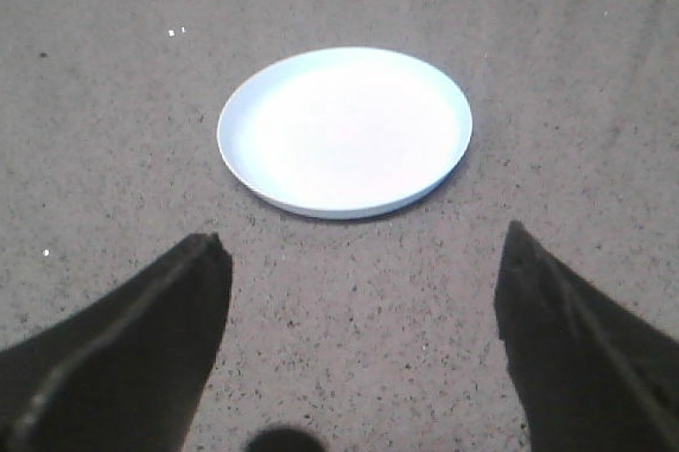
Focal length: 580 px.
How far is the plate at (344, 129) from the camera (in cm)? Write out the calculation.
Physical size ≈ 18.1 cm
Edges: (216, 133), (471, 133)
Size in pixels = 471 − 216 = 255 px
Distance = focal length × physical size ÷ size in pixels = 580 × 18.1 ÷ 255 = 41.2 cm
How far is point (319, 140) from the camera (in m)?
0.436
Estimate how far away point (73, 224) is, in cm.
38.3
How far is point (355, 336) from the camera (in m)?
0.316
